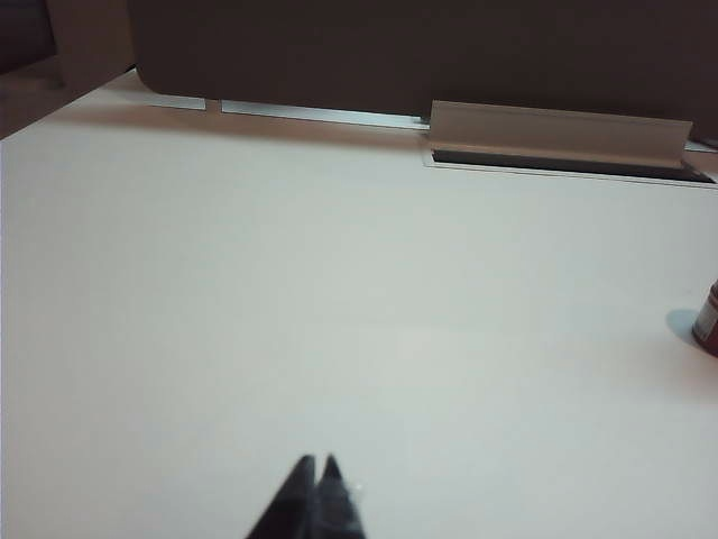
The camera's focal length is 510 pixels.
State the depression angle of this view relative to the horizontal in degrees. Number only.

32

